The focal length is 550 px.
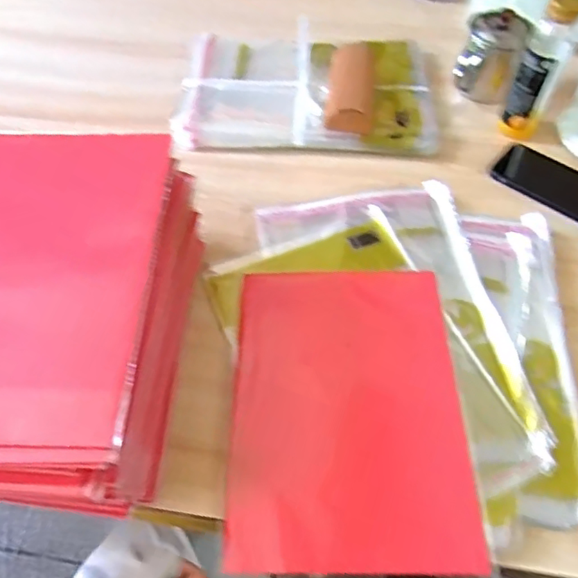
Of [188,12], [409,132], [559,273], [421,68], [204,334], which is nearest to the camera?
[204,334]

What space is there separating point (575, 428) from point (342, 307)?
241 millimetres

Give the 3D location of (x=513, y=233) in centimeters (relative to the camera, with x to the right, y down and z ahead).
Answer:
(25.7, -6.3, 63.5)

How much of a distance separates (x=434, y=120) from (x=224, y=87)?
29.6cm

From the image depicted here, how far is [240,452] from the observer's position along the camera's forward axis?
20.25 inches

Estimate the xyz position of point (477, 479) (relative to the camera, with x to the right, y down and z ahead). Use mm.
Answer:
(162, 163, 475)

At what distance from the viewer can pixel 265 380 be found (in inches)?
21.46

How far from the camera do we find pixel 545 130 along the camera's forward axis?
0.75m

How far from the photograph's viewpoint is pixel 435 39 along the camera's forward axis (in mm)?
908

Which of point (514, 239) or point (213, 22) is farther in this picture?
point (213, 22)

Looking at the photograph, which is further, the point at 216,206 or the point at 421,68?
the point at 421,68

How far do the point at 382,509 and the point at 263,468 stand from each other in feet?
0.37

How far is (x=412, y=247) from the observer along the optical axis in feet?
2.06

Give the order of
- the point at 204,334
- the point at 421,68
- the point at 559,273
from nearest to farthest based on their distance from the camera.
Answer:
1. the point at 204,334
2. the point at 559,273
3. the point at 421,68

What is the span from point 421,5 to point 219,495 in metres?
0.85

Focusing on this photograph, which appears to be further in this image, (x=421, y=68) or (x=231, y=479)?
(x=421, y=68)

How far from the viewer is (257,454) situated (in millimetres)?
516

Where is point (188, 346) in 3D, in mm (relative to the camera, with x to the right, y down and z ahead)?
(-101, 58, 555)

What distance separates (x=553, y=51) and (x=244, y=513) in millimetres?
626

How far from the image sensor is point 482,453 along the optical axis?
0.49 metres

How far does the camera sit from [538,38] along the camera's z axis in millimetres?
667

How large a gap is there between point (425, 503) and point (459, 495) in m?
0.03

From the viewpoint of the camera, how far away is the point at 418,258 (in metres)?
0.62
